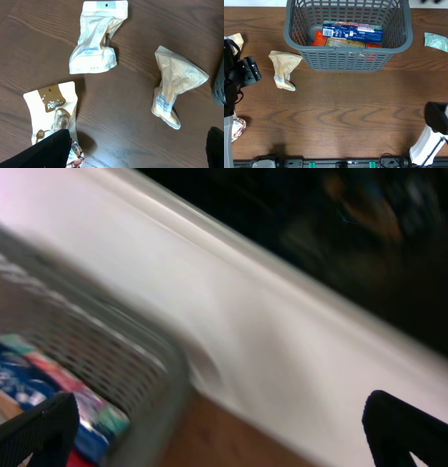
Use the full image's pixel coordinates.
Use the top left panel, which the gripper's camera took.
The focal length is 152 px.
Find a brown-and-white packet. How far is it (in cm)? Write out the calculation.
Location: (52, 114)
Opposite edges: (32, 132), (75, 124)
Size in pixels = √((75 - 32)² + (132 - 124)²) = 44 px
Physical size ≈ 11.3 cm
Distance from the camera = focal length · physical size / size in pixels = 152 · 11.3 / 44 = 39.0 cm
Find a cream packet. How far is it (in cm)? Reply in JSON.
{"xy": [95, 39], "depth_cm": 38.6}
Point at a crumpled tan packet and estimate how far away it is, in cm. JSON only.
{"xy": [174, 88], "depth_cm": 36.4}
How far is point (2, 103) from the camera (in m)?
0.411
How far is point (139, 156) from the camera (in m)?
0.377
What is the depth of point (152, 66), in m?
0.430
